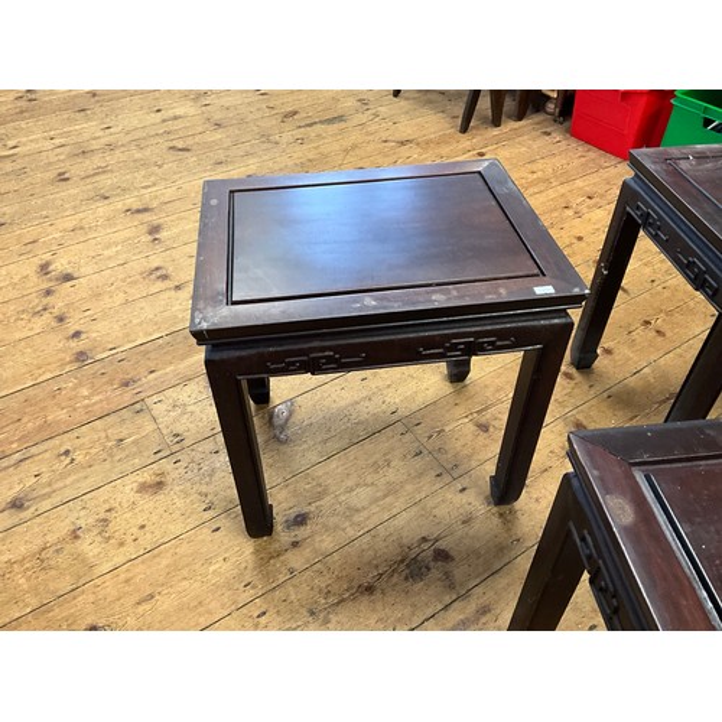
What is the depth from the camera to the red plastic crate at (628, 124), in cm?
234.0
